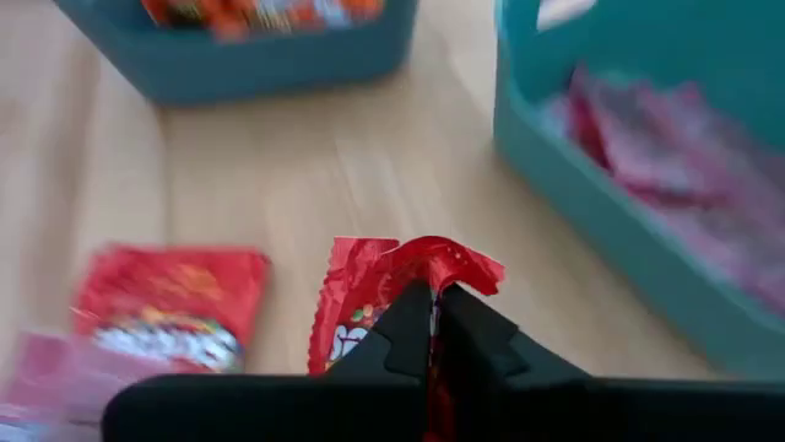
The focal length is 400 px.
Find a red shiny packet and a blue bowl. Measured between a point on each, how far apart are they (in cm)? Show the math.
Red shiny packet: pixel (167, 302), depth ~ 17.3 cm
Blue bowl: pixel (187, 69), depth ~ 22.3 cm
Gap in the image plane ~ 12.4 cm
Depth gap = 22.3 - 17.3 = 5.0 cm
Total distance = sqrt(gap in the image plane**2 + depth gap**2) = sqrt(12.4**2 + 5.0**2) = 13.4 cm
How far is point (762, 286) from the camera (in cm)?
15.8
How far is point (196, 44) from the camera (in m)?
0.211
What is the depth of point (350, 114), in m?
0.250
